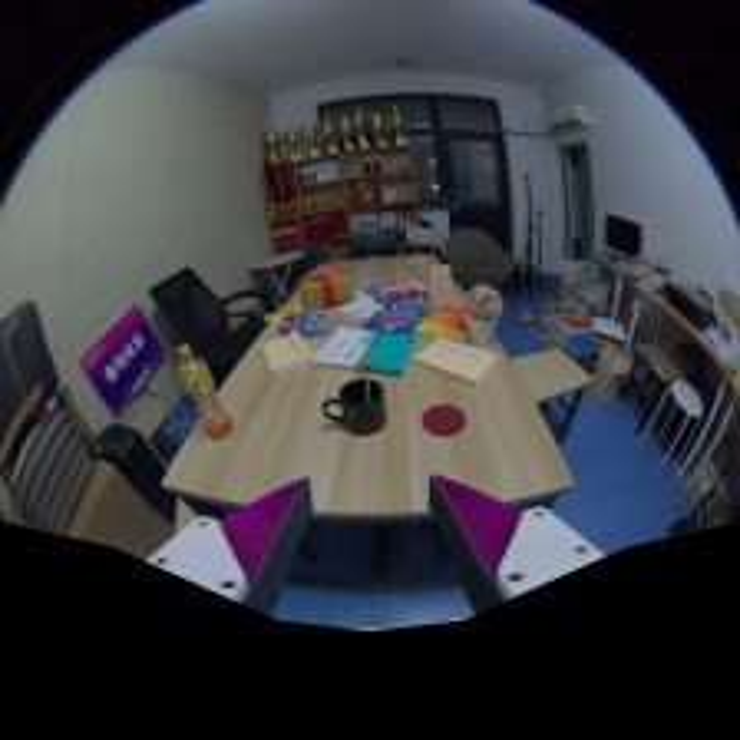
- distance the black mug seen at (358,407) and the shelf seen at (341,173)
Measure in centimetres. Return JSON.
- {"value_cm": 314.3}
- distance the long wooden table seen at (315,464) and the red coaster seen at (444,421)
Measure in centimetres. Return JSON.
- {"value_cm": 27.2}
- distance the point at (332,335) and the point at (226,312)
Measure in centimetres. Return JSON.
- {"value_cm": 124.9}
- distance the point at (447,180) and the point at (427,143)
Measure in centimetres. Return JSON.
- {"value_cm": 54.8}
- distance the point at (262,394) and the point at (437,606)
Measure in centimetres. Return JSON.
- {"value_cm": 97.7}
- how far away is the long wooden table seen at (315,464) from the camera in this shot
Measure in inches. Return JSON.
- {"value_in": 20.4}
